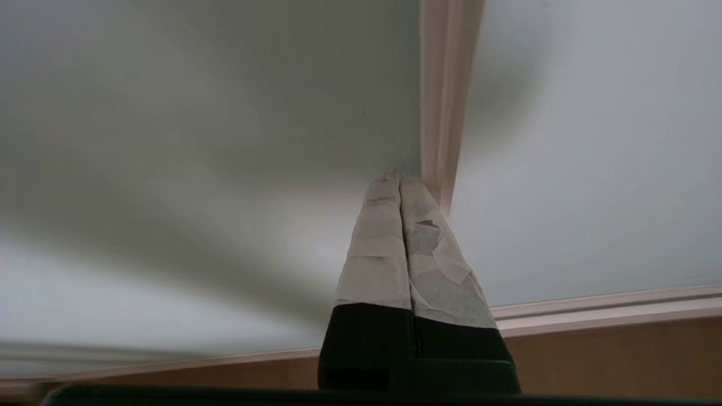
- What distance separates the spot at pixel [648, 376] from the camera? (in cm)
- 74.4cm
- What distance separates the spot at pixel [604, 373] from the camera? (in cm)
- 75.2cm
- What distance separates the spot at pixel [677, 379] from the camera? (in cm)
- 74.0cm
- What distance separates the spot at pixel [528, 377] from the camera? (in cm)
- 75.7cm
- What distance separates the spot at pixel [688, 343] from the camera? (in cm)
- 76.5cm
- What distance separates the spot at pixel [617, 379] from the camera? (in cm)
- 74.6cm
